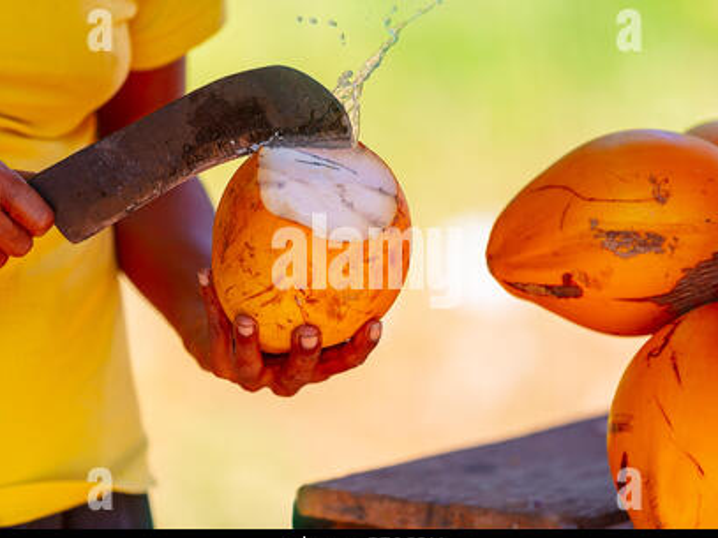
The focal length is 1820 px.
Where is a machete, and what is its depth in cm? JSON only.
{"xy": [191, 145], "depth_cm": 154.7}
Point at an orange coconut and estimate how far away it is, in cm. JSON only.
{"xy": [625, 233], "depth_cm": 155.2}
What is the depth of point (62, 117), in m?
1.740
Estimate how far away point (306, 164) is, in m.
1.540
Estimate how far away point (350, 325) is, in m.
1.586
